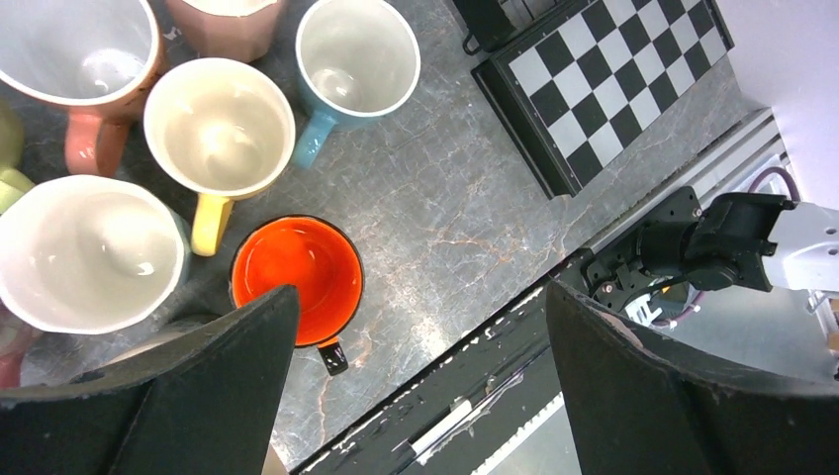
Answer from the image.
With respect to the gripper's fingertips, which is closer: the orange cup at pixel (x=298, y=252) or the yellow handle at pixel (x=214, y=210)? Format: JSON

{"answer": "yellow handle"}

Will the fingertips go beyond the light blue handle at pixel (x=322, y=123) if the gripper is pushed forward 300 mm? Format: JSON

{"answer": true}

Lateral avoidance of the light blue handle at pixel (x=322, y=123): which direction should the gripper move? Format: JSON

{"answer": "right"}

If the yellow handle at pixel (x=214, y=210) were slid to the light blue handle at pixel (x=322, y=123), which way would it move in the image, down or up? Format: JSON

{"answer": "up"}

